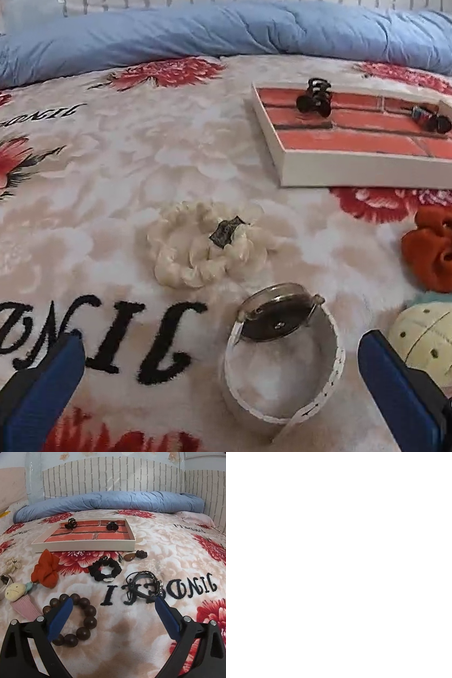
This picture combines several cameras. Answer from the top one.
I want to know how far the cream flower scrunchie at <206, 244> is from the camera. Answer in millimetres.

210 mm

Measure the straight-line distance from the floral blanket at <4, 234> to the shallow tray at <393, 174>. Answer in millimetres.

353 mm

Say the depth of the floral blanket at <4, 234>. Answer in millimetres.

248 mm

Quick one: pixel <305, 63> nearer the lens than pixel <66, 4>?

yes

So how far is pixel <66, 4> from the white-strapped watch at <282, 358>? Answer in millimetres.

1383 mm

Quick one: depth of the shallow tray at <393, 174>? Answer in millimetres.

276 mm

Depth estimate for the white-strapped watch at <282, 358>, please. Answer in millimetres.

165 mm

